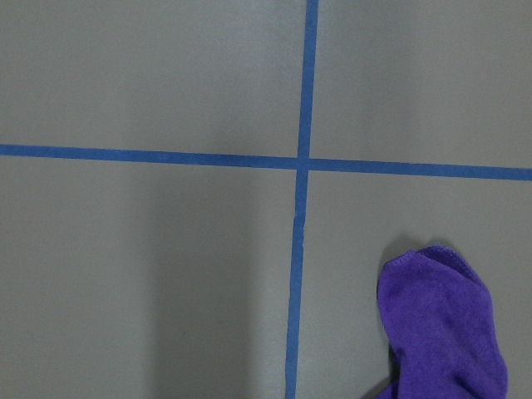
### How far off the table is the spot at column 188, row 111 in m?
0.000

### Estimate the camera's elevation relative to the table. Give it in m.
0.325

